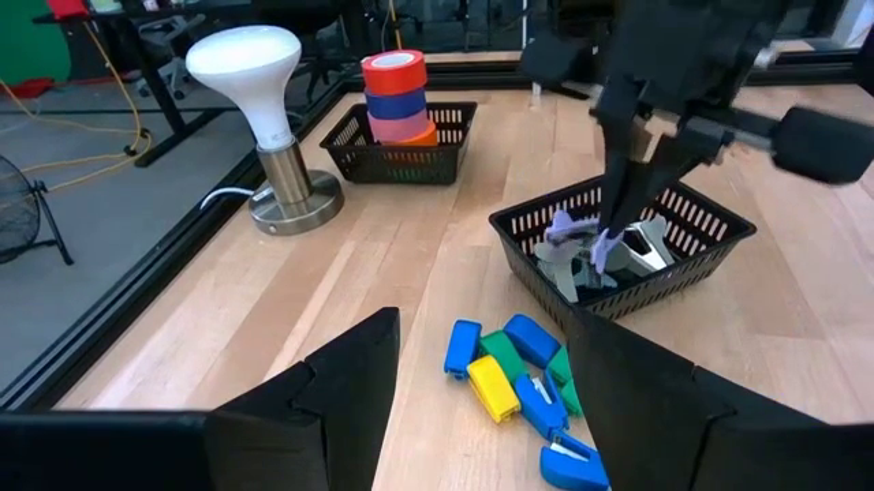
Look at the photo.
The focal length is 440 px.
Measured in the wrist cam image, the tape at (392, 68)'s vertical distance from the end effector's aim line is 0.076 m up.
The lateral move that lines the hand up with the tape at (392, 68) is 0.058 m to the left.
To center on the black basket at (372, 162), the arm must translate left.
